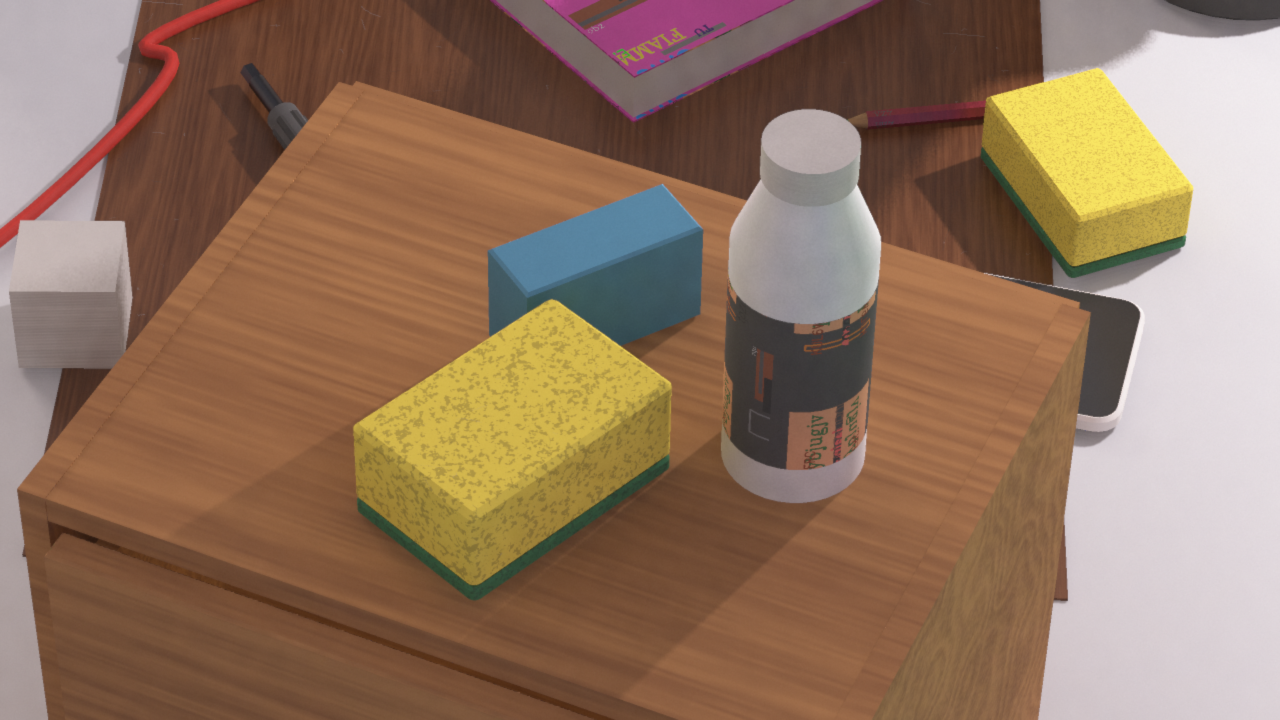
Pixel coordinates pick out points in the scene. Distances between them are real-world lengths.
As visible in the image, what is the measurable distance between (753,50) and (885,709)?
2.098ft

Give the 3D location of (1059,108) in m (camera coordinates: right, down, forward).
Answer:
(0.184, -0.110, 1.726)

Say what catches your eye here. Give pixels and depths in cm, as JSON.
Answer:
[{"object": "bottle", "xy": [801, 315], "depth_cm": 120.4}, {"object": "sponge", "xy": [512, 448], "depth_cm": 122.2}]

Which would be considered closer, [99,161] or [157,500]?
[157,500]

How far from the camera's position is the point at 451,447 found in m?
1.222

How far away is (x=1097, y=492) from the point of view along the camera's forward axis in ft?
5.275

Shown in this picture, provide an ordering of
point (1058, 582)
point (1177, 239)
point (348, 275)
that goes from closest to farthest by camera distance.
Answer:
point (348, 275)
point (1058, 582)
point (1177, 239)

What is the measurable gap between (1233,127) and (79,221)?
1.707ft

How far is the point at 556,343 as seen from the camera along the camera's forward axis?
4.122ft

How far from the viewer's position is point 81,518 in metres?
1.256

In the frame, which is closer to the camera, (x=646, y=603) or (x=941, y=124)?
(x=646, y=603)

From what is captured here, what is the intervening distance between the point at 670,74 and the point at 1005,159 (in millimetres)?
158

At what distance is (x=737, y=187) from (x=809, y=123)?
546 millimetres

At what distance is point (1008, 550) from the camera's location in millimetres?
1318

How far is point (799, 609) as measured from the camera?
1.228 meters

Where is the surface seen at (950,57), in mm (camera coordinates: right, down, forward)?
(142, -139, 1806)

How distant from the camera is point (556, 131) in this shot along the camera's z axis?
5.788ft

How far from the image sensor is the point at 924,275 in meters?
1.340
